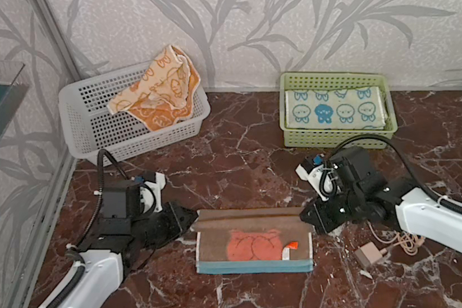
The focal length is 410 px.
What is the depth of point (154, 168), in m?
1.073
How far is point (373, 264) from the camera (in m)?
0.895
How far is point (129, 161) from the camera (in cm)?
108.3
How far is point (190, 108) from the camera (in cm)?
116.6
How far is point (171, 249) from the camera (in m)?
0.933
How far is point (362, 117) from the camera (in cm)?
110.9
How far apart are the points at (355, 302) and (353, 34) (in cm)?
69.2
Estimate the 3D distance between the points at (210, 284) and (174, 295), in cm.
7.7
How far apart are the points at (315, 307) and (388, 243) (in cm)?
22.1
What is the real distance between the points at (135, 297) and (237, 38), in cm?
69.7
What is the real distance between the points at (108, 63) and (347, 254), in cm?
85.3
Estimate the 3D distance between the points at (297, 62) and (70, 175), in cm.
69.7
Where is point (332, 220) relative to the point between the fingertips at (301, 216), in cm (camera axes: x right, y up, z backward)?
5.0, 1.4, 9.5
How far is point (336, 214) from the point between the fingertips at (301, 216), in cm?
12.5
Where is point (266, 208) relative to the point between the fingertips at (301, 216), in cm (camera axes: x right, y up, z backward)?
-7.3, -0.5, -11.9
